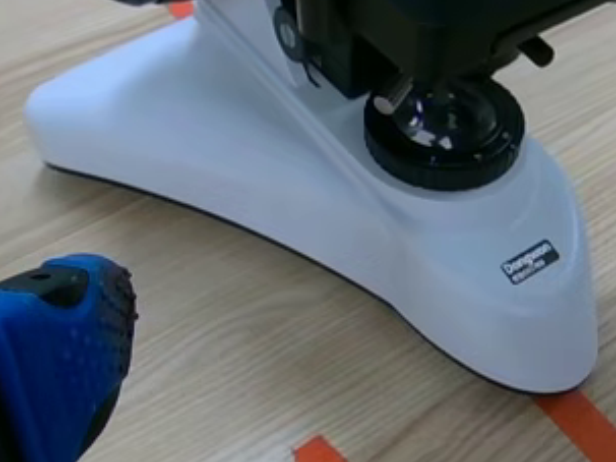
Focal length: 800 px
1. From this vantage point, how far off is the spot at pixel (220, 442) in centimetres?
32.6 cm
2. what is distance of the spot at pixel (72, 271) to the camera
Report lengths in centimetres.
10.6 cm
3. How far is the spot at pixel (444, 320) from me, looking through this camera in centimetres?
31.6 cm
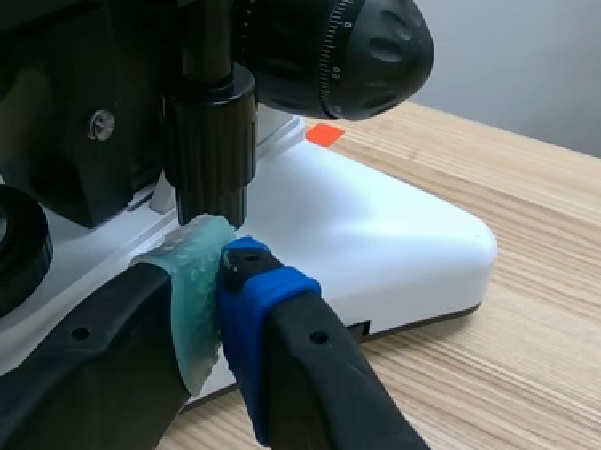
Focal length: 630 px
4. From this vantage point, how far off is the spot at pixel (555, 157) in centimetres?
40.7 cm
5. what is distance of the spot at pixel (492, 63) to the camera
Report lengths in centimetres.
126.8 cm
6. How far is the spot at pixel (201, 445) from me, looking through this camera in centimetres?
23.2 cm
